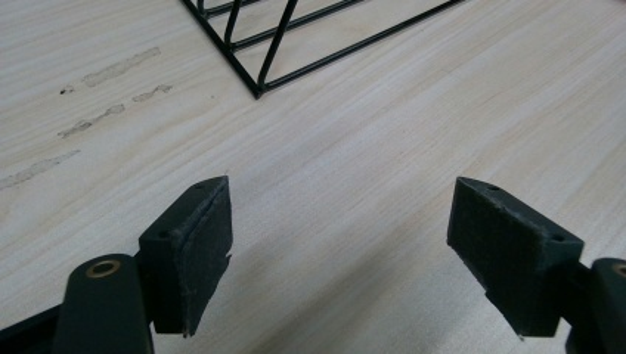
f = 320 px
**checking depth order, the spot at pixel column 293, row 84 or the spot at pixel column 8, row 248 nearer the camera? Use a full sentence.**
Comparing the spot at pixel column 293, row 84 and the spot at pixel column 8, row 248, the smaller distance from the camera belongs to the spot at pixel column 8, row 248.

**checking depth order, the spot at pixel column 67, row 75 or the spot at pixel column 235, row 264 nearer the camera? Use a full sentence.**
Comparing the spot at pixel column 67, row 75 and the spot at pixel column 235, row 264, the smaller distance from the camera belongs to the spot at pixel column 235, row 264.

**Give me the depth of the spot at pixel column 265, row 67. Use a full sentence.**
Looking through the camera, the spot at pixel column 265, row 67 is about 155 millimetres away.

**Say the depth of the spot at pixel column 350, row 124. Use a full sentence.**
In camera coordinates, the spot at pixel column 350, row 124 has a depth of 155 millimetres.

